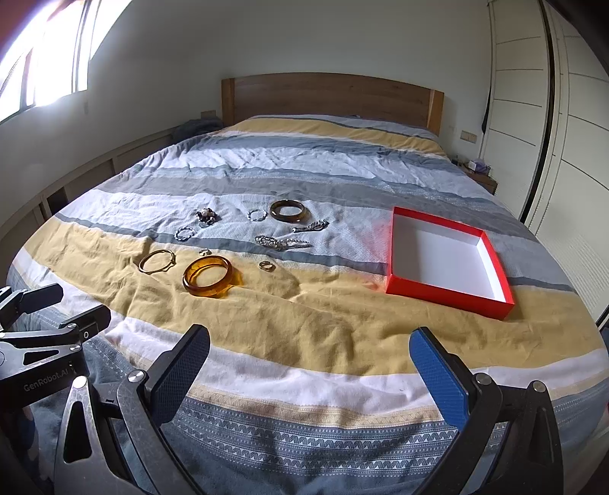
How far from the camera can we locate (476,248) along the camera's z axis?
394 millimetres

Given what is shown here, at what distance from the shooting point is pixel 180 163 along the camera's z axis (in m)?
0.822

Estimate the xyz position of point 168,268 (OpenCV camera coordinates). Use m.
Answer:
(-0.225, 0.014, 0.326)

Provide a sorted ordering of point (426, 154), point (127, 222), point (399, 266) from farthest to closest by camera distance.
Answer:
point (426, 154), point (127, 222), point (399, 266)

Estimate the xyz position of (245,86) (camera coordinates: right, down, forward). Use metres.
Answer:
(-0.542, -1.460, 1.534)

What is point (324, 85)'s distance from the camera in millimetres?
1467

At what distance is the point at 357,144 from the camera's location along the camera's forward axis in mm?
1152

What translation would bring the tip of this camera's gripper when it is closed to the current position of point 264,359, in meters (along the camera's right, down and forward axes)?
(-0.048, 0.067, 0.096)

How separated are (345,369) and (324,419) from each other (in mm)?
64

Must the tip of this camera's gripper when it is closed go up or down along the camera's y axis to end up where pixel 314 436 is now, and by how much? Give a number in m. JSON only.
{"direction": "down", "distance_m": 0.115}

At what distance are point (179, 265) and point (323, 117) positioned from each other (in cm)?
148.1

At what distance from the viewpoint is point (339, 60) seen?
4.393 ft

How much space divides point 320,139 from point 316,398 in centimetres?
128.4

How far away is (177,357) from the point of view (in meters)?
0.072

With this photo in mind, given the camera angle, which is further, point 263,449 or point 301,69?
point 301,69

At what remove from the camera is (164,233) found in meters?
0.401

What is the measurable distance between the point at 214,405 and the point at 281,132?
1.483m

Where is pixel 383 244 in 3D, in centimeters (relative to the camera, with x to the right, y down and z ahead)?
(12.7, -2.6, 39.3)

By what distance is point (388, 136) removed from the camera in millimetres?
1311

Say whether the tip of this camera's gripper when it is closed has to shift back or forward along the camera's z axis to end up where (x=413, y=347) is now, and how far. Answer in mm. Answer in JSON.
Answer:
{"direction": "back", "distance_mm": 31}

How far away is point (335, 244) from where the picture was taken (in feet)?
1.294

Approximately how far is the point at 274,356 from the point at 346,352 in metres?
0.077

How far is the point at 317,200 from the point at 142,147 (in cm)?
173.8

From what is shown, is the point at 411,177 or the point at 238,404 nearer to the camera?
the point at 238,404

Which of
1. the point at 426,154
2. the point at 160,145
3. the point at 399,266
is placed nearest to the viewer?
the point at 399,266

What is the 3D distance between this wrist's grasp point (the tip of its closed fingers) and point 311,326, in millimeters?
132

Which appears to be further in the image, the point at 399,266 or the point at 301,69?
the point at 301,69
